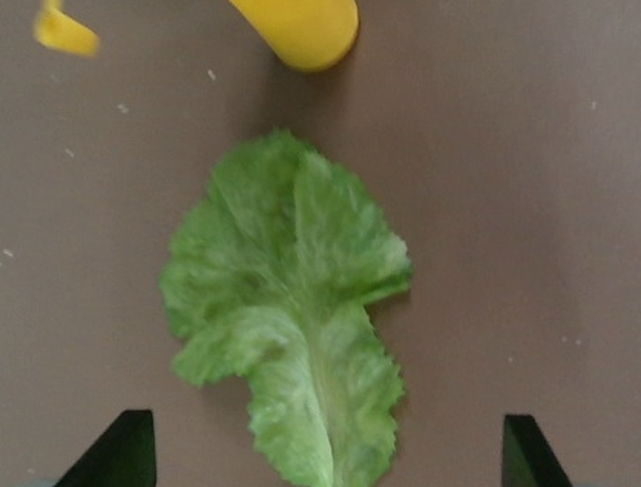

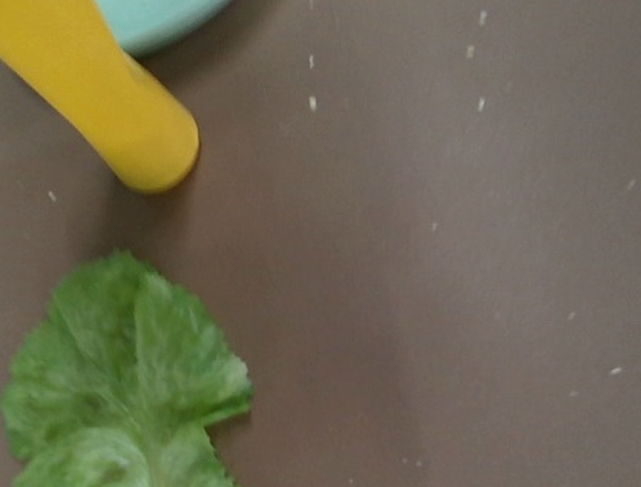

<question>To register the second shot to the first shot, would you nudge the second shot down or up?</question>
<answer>up</answer>
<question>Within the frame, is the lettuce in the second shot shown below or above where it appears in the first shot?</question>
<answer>below</answer>
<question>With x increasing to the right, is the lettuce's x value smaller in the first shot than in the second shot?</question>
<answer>no</answer>
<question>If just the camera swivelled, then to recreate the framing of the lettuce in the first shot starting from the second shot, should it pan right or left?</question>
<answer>left</answer>
